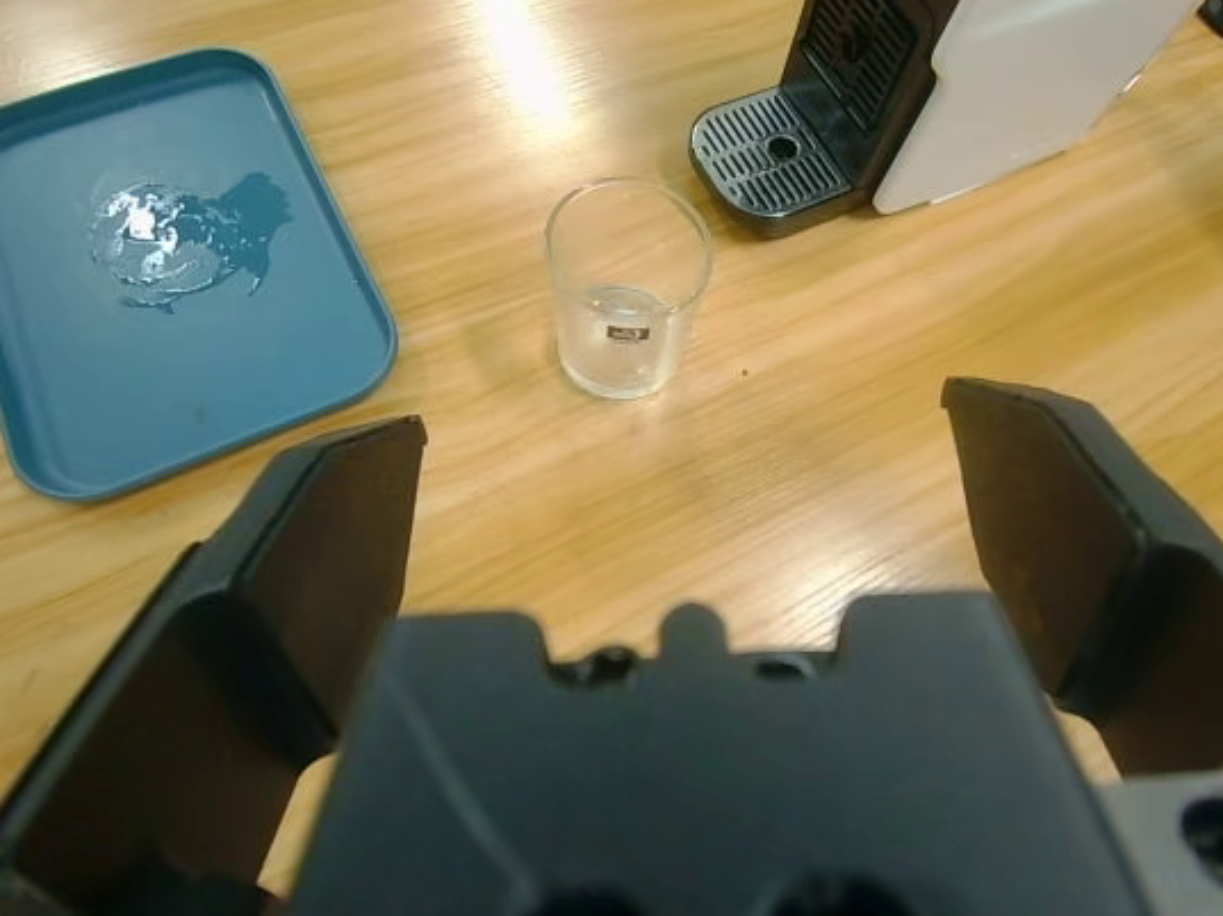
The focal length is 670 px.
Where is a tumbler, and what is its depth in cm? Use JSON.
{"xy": [627, 288], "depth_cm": 37.1}
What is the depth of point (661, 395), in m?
0.352
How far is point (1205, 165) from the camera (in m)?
0.471
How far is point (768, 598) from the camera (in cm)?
32.2
